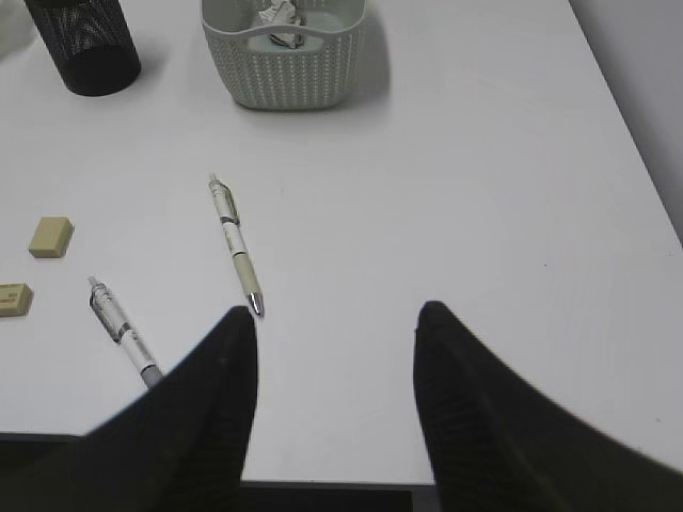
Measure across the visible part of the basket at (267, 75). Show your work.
Physical span: about 12.9 cm
Edge pixels: (211, 54), (358, 54)
Apparent span = 358 - 211 = 147 px
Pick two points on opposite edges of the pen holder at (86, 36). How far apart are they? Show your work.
Physical span: about 7.5 cm
Edge pixels: (50, 53), (126, 26)
Apparent span = sqrt((126 - 50)^2 + (53 - 26)^2) = 81 px
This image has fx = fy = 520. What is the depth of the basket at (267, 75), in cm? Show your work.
Depth = focal length * physical span / apparent span = 520 * 12.9 / 147 = 45.6 cm
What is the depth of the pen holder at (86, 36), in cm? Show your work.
Depth = focal length * physical span / apparent span = 520 * 7.5 / 81 = 48.1 cm
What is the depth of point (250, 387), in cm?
11.0
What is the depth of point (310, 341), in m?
0.369
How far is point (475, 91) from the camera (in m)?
0.534
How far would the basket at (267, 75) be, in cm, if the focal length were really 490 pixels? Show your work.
Depth = focal length * physical span / apparent span = 490 * 12.9 / 147 = 43.0 cm
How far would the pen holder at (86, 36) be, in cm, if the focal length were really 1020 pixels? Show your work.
Depth = focal length * physical span / apparent span = 1020 * 7.5 / 81 = 94.4 cm
